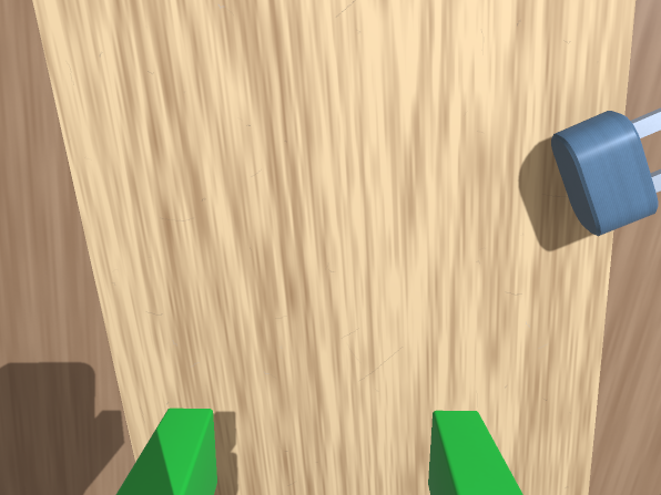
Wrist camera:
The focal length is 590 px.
Query: Which is farther away in this picture, point (265, 396) or the plug near (613, 168)?
Result: point (265, 396)
Query: Any idea how far the plug near (613, 168) is from point (171, 328), in m?
Result: 0.186m
Query: Tell me the distance between point (572, 275) and point (318, 348). I need it in m.
Result: 0.112m
Query: Along the viewing direction, how far away is point (171, 328), in m?
Result: 0.257m
Query: Could you estimate how far point (318, 348) is from the camera, in m?
Result: 0.260m
